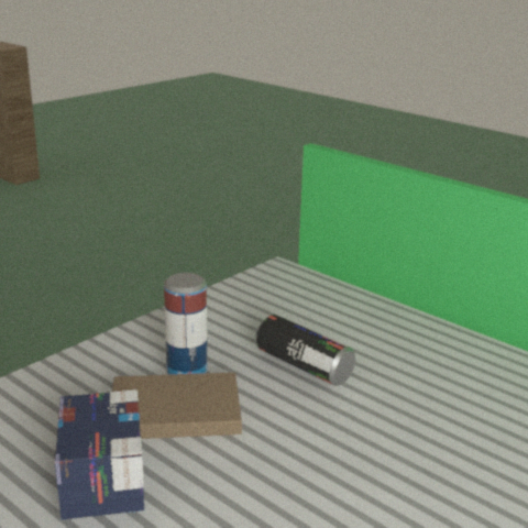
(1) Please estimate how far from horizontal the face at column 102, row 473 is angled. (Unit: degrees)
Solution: 90 degrees.
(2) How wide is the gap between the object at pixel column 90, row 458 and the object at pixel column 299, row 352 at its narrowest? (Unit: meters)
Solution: 0.231 metres.
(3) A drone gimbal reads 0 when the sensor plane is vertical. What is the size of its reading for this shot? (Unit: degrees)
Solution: 24 degrees.
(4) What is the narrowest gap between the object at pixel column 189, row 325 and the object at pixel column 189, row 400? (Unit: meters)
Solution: 0.007 metres.
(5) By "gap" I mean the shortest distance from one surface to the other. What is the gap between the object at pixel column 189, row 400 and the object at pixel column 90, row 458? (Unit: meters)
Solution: 0.007 metres.
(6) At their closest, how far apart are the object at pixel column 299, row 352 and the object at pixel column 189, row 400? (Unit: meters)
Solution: 0.070 metres.
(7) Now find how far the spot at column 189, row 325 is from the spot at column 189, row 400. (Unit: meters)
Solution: 0.094 metres.
